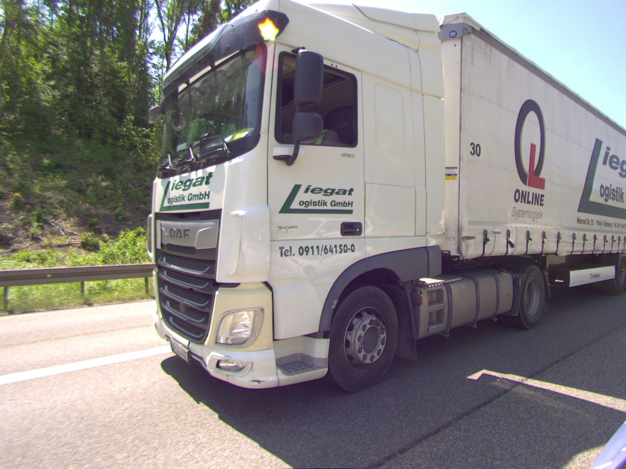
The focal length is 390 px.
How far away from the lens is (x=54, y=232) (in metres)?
18.2

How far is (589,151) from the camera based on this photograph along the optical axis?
24.1ft

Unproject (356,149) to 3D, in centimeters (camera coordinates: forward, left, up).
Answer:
(354, -40, 75)

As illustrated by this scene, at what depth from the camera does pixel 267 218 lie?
311 centimetres

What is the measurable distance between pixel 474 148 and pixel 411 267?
184 cm

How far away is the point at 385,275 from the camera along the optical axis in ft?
14.3

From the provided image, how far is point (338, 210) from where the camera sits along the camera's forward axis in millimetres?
3377

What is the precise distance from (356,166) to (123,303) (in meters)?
6.76

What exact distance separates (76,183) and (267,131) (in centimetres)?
2399

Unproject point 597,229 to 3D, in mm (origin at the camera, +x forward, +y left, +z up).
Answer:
(7909, -5941, 104)

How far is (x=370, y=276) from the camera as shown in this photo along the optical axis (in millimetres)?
4647

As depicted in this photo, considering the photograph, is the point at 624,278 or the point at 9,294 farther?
the point at 624,278

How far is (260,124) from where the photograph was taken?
3285 millimetres

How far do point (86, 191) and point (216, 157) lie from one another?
23021 mm

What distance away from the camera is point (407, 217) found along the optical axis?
3.99 meters

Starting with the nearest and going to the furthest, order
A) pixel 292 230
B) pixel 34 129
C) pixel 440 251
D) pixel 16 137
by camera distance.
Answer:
pixel 292 230 < pixel 440 251 < pixel 16 137 < pixel 34 129

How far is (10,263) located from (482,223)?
14.1 m

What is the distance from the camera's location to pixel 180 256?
14.9 feet

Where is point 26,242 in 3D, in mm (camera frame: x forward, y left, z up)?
(16841, 12084, -338)

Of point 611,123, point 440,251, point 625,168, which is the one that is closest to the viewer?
point 440,251

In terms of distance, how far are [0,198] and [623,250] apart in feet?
83.0

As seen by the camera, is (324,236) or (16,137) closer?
(324,236)
